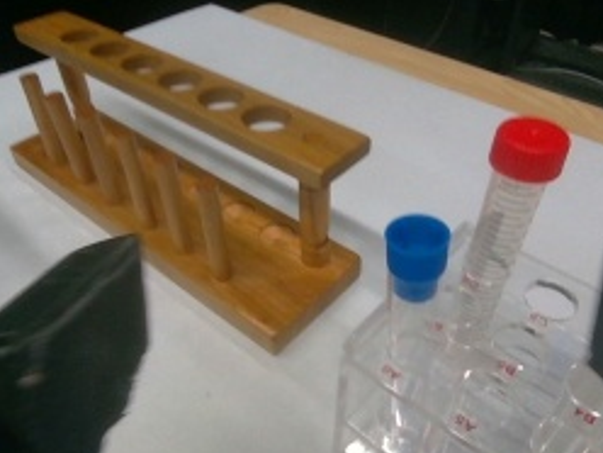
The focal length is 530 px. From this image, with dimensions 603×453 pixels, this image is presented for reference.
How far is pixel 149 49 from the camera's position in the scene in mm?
298

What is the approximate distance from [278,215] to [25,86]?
160 millimetres

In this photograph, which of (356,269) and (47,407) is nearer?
(47,407)

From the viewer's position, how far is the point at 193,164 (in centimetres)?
33.3

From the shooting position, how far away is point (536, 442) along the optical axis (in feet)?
0.46

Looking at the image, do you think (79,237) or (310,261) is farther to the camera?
(79,237)

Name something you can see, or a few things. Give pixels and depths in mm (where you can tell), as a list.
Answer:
- blue-capped tube (414,276): 131 mm
- clear tube rack (458,429)

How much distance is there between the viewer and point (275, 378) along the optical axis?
0.24 meters

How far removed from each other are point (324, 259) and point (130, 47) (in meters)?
0.17

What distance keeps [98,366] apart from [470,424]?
0.11 meters

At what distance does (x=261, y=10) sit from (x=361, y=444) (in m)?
0.56

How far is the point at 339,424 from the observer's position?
0.615 ft

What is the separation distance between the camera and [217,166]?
0.36 meters

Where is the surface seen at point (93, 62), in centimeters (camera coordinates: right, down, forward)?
(-11.2, -8.9, 28.8)

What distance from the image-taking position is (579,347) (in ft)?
0.53

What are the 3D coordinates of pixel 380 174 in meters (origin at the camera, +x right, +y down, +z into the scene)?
(0.053, -0.035, 0.352)

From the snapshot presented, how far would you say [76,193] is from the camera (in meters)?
0.31

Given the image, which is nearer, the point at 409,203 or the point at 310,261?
the point at 310,261
